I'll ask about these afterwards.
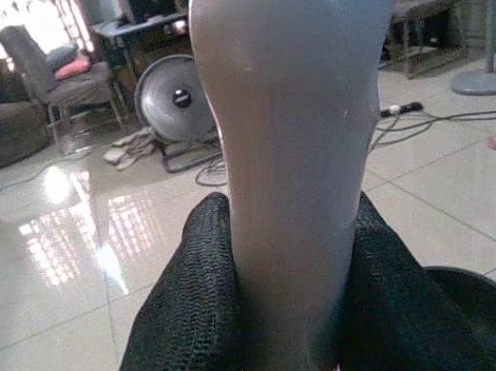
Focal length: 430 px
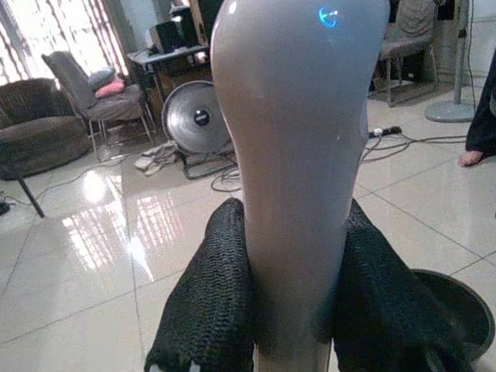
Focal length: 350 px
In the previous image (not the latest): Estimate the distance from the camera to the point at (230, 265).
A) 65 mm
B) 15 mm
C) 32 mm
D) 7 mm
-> A)
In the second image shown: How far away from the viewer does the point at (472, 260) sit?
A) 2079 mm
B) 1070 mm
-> B)
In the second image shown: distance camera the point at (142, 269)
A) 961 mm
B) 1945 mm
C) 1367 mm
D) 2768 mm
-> C)
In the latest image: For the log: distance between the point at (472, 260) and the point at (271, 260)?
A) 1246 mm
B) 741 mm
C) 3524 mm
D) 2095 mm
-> A)
